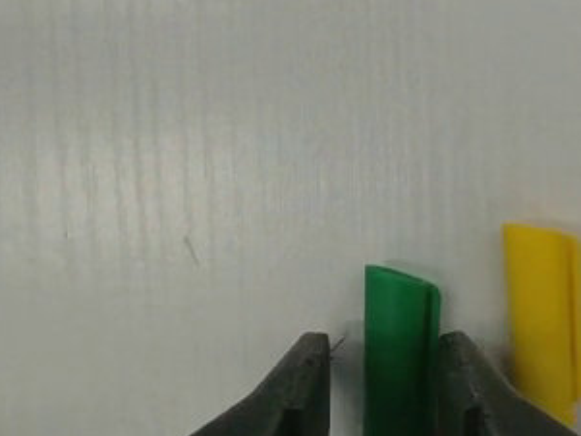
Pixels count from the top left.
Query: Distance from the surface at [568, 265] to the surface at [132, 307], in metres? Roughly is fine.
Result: 0.09 m.
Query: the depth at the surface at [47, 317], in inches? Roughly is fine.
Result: 7 in.
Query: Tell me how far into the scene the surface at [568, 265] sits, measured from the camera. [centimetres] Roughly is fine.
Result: 13 cm.
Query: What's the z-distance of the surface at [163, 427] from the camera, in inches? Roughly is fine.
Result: 6 in.
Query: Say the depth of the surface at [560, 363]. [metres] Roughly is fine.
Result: 0.13 m.
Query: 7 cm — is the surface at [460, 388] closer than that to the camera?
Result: No.
